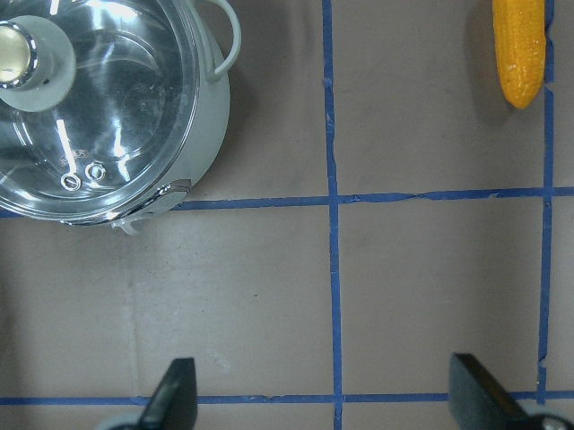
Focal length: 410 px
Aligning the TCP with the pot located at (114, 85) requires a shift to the left.
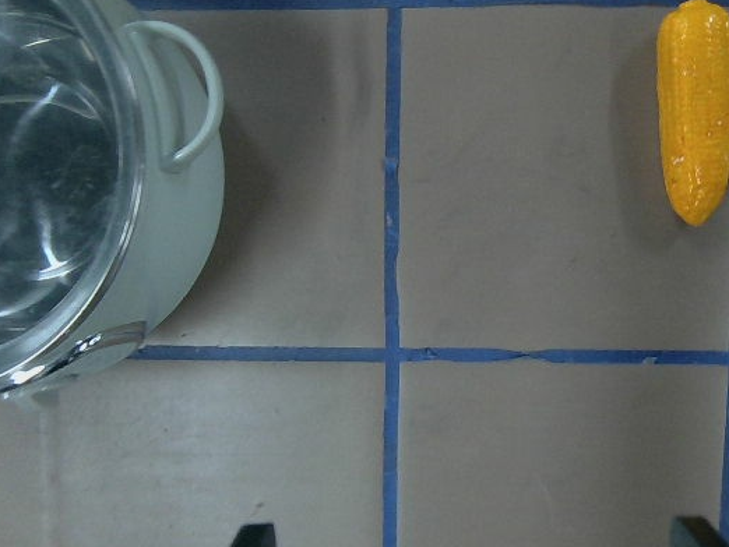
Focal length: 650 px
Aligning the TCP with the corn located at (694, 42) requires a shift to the right.
